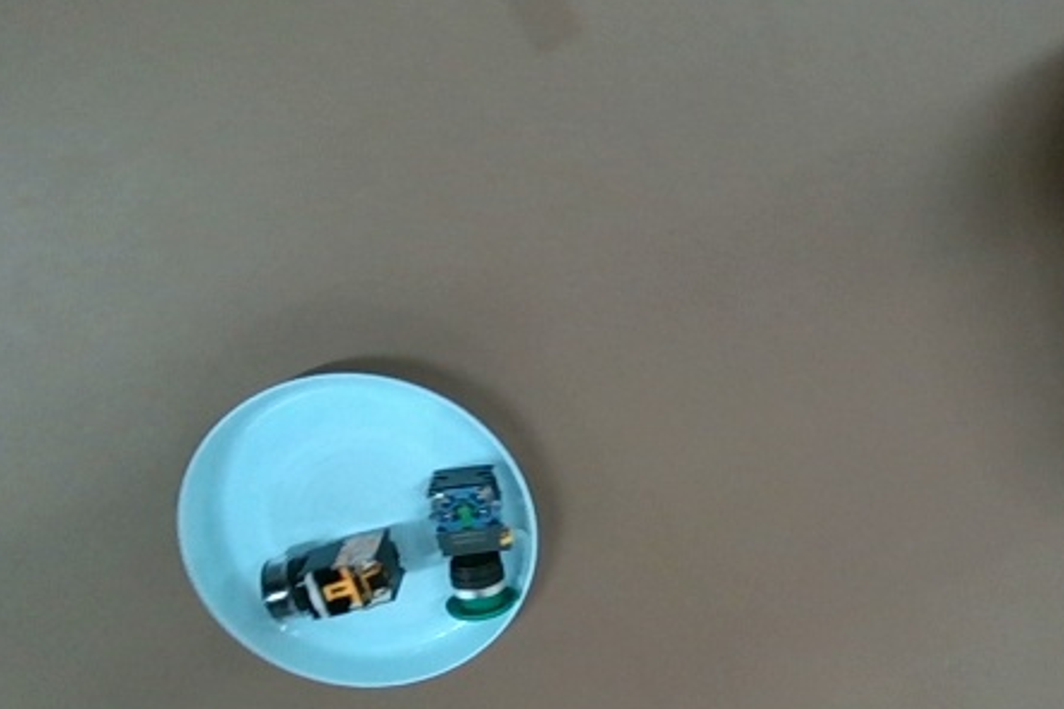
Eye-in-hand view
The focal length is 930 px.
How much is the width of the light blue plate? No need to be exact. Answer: That'd be about 7 in.
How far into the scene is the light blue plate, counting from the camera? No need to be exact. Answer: 19 in.
